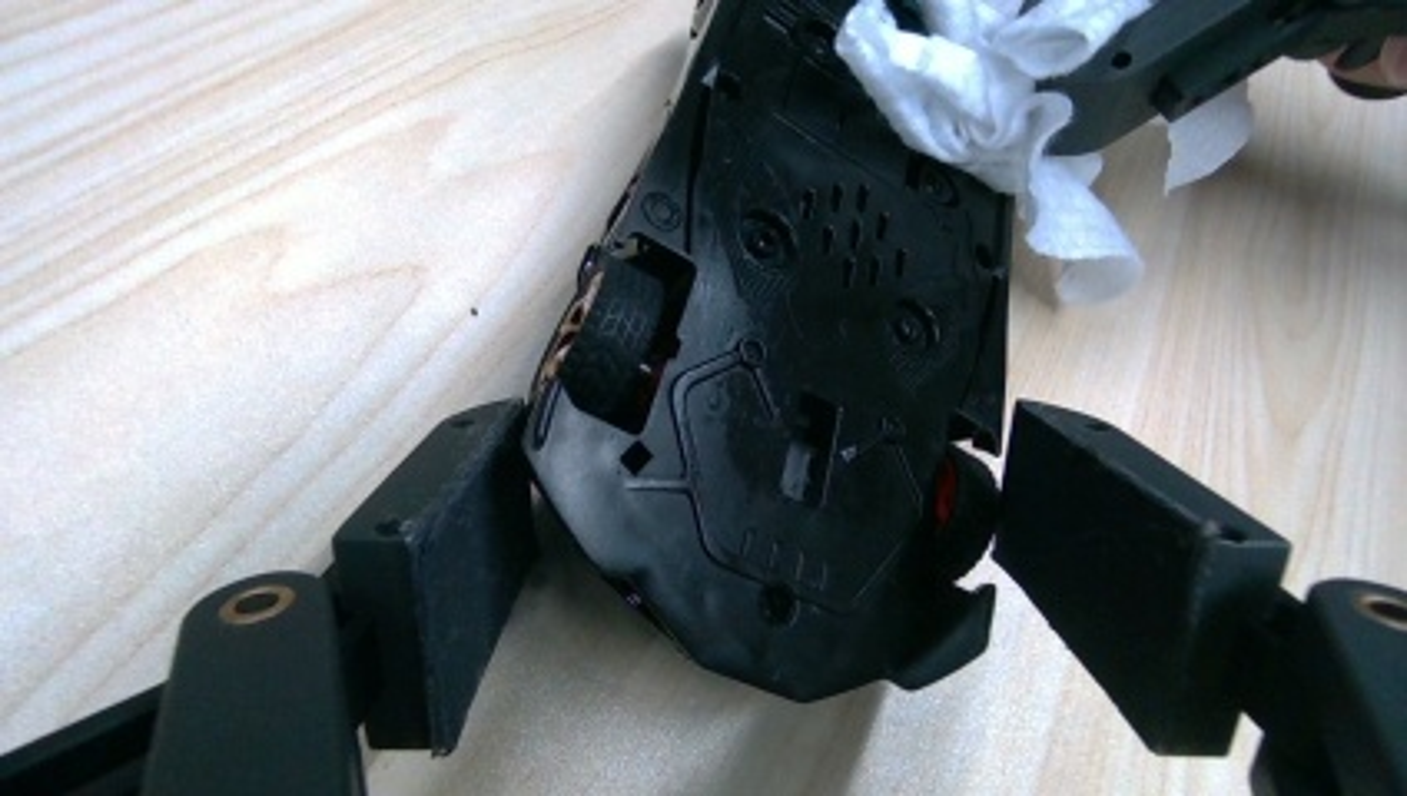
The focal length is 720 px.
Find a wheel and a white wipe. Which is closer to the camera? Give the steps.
Wheel: at (602, 373), depth: about 8.0 cm
White wipe: at (950, 81), depth: about 11.2 cm
Depths: 8.0 < 11.2
Closer to the camera: wheel
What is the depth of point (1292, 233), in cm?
21.2
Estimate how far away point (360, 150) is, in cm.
13.3
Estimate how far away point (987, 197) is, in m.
0.11
